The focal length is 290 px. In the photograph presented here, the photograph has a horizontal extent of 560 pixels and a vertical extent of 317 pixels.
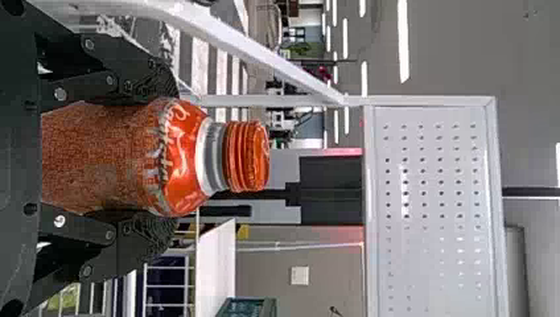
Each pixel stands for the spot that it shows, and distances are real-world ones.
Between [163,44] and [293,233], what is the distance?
73.85 inches

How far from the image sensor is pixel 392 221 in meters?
0.405

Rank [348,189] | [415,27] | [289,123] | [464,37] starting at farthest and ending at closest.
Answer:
[289,123]
[415,27]
[464,37]
[348,189]

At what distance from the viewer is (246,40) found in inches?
9.84

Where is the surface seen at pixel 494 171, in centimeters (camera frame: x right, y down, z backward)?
(30.8, 2.0, -40.7)

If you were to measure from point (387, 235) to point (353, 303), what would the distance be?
1802mm

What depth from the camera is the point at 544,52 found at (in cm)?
179.7

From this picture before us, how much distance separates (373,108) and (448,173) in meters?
0.142

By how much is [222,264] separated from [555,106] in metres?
2.130

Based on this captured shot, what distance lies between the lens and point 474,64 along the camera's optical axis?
2.447 m

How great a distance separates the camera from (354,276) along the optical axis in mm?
1948

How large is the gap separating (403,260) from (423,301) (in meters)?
0.061

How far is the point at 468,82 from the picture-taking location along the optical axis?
252.5 cm

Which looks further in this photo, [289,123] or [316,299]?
[289,123]

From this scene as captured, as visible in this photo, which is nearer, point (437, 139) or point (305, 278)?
point (437, 139)

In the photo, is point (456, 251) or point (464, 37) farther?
point (464, 37)

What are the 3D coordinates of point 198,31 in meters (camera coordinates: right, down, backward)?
(-0.062, -0.096, -0.216)

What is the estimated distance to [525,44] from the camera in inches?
76.46

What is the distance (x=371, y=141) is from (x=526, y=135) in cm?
212.7

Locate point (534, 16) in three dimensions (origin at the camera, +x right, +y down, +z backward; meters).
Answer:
(1.685, -0.935, -1.884)

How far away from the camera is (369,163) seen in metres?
0.412

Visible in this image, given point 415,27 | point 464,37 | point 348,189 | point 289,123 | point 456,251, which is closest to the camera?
point 456,251

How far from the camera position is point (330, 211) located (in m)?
1.354
